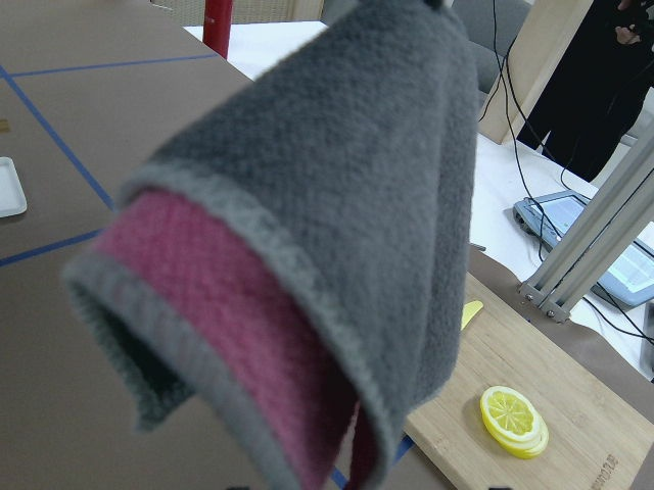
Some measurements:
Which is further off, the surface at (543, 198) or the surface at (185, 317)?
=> surface at (543, 198)
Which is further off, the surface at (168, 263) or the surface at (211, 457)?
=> surface at (211, 457)
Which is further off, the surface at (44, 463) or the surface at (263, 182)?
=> surface at (44, 463)
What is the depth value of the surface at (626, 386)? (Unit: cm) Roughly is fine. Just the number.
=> 57
